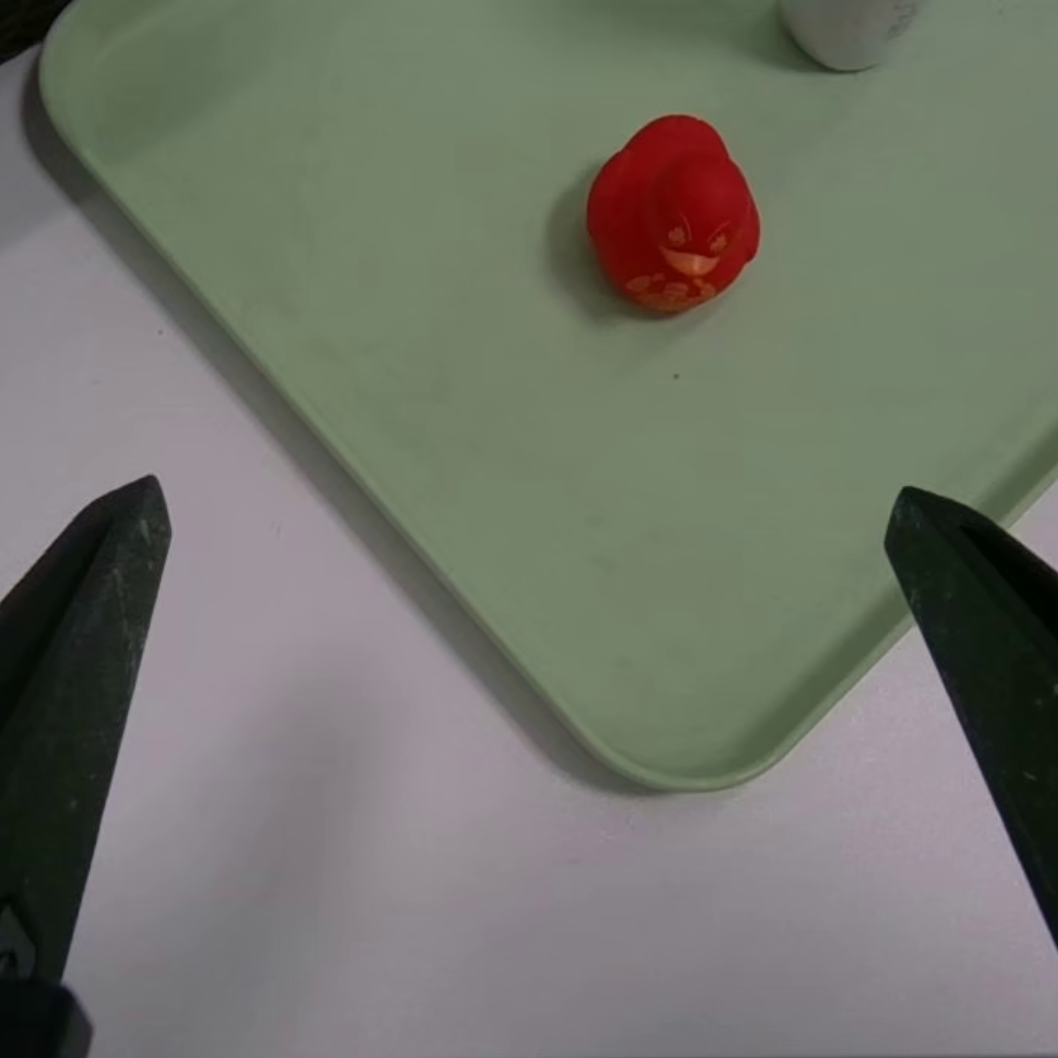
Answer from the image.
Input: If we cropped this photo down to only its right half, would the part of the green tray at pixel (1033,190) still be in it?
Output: Yes
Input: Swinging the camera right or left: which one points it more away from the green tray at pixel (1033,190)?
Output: Left
